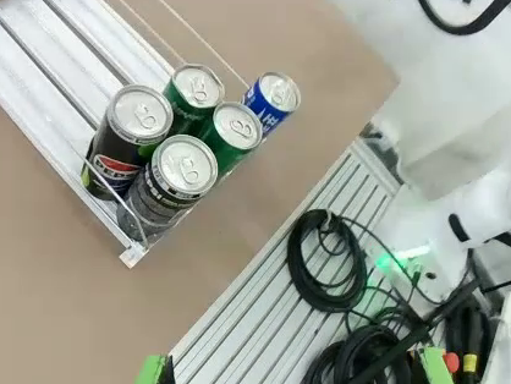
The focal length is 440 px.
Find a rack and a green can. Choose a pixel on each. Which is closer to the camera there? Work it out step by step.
Rack: at (49, 47), depth ≈ 49.3 cm
Green can: at (193, 91), depth ≈ 39.4 cm
Comparison: 39.4 < 49.3
Closer to the camera: green can
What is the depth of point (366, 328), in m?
0.720
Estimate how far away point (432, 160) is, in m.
1.900
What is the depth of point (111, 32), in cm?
54.4
